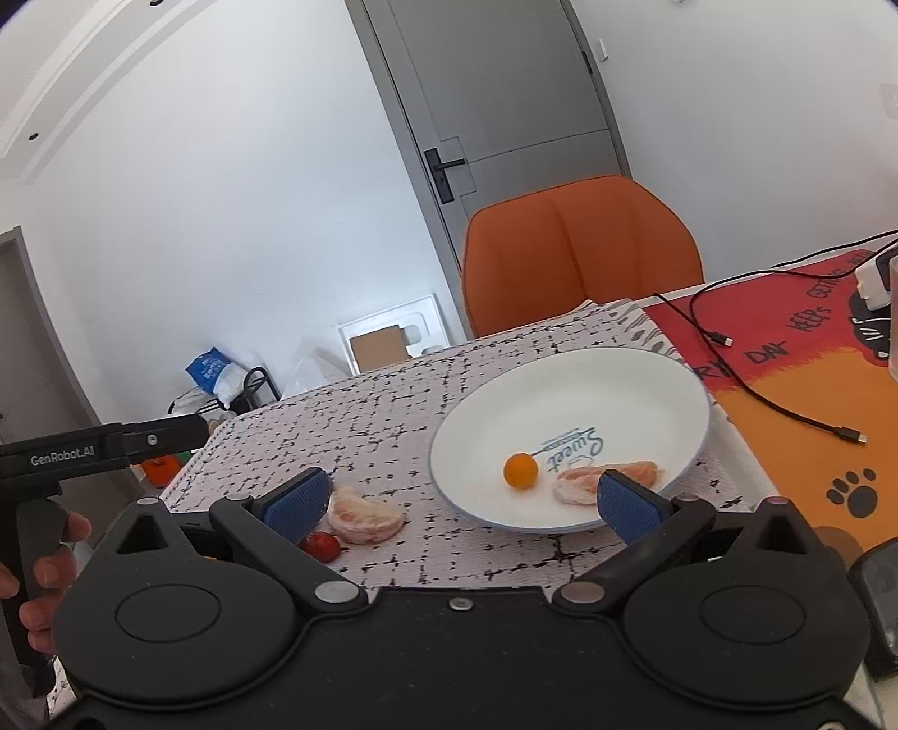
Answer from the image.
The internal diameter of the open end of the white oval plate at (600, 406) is 0.193 meters.
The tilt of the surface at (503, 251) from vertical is 27°.
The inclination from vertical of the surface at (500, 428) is 60°.
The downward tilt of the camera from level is 23°.
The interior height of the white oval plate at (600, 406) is 0.034 meters.
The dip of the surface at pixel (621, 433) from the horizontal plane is 8°.
